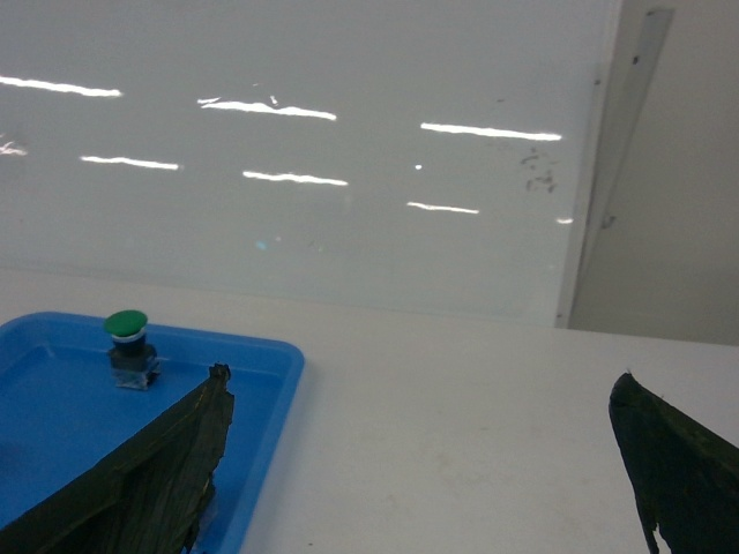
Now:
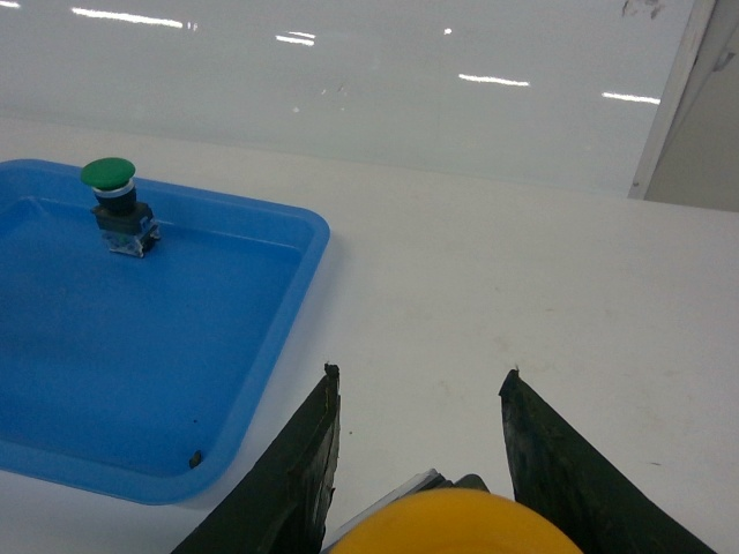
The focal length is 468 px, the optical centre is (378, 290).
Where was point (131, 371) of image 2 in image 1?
hidden
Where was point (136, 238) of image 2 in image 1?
[143, 374]
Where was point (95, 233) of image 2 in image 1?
[104, 370]
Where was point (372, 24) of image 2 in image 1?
[338, 197]
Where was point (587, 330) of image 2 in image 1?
[517, 442]
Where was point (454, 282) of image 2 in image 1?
[407, 404]
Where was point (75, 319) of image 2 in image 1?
[85, 446]
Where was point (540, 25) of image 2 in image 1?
[468, 198]
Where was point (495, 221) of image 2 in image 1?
[443, 350]
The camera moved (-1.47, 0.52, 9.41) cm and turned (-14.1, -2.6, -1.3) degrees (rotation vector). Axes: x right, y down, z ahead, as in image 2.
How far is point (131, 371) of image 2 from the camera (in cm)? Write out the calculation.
Match in image 1: hidden, so can't triangulate
Depth ~ 31.3 cm
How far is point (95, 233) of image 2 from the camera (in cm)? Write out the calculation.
Match in image 1: (104, 370)
Lens distortion: small
Without the rotation = (104, 370) rotated by (14.1, 2.6, 1.3) degrees = (134, 248)
Disparity in x = 134 - 95 = 39 px
Pixels from centre = 134 - 378 = -244 px
Depth = (focal length * move right - pixels from centre * move ahead) / disparity = (468 * (-1.47) - (-244) * 9.41) / 39 = (-687.96 - (-2296.04)) / 39 = 1608.08 / 39 = 41.2 cm
